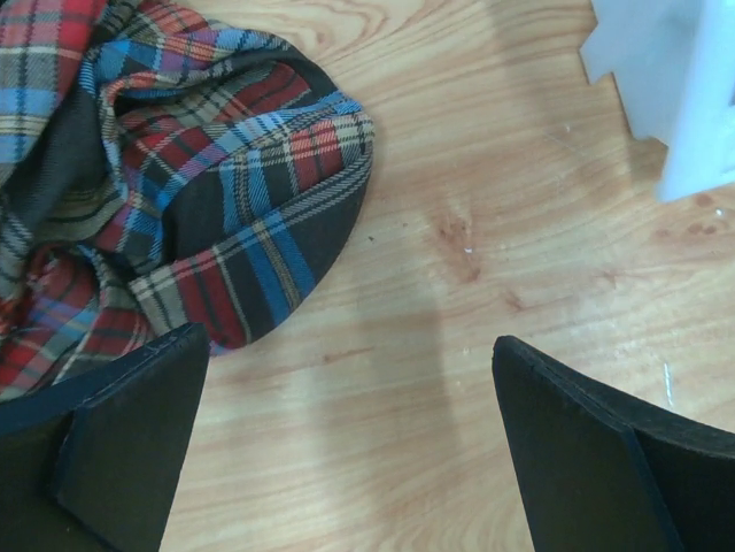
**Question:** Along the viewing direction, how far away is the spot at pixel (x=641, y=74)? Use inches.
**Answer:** About 6.5 inches from the camera.

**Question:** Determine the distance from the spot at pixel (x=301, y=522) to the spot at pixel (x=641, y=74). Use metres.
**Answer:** I'd say 0.207 metres.

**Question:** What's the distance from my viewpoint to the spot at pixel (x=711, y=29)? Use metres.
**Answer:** I'd say 0.119 metres.

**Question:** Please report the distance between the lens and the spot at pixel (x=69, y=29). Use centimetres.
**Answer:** Close to 14.7 centimetres.

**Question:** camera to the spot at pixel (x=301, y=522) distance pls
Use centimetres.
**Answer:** Somewhere near 20.0 centimetres.

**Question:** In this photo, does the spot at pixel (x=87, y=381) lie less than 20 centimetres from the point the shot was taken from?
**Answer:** yes

